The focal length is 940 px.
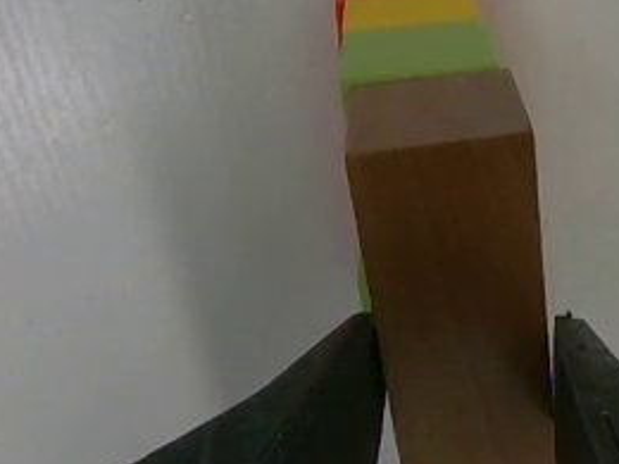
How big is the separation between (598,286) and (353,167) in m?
0.130

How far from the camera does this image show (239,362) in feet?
0.807

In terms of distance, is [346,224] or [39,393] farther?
[39,393]

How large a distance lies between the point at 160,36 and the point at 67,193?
4.4cm

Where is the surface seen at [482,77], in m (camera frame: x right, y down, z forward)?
(0.025, -0.023, 0.134)

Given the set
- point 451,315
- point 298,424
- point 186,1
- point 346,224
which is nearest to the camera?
point 298,424

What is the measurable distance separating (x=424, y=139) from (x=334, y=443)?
40mm

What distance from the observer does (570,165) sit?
8.40 inches

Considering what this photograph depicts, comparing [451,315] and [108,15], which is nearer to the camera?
[451,315]

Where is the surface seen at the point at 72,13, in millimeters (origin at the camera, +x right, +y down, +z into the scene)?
(-47, -45, 203)

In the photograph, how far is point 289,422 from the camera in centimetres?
10.0

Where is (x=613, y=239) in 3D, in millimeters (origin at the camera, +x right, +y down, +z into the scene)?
(75, 2, 223)

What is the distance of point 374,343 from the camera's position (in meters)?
0.143

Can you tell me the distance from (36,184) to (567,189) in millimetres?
121

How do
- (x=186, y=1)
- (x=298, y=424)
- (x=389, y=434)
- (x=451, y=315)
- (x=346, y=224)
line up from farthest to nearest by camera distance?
1. (x=389, y=434)
2. (x=346, y=224)
3. (x=186, y=1)
4. (x=451, y=315)
5. (x=298, y=424)

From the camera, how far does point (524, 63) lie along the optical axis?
20.2 cm

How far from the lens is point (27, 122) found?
0.216 meters

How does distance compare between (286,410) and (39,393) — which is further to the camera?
(39,393)

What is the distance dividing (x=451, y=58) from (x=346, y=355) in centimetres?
4.8

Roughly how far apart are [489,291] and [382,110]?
0.029 meters

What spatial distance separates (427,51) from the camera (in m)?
0.146

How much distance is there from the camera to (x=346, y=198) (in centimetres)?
22.1

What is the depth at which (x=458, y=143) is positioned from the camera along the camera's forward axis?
0.118 metres
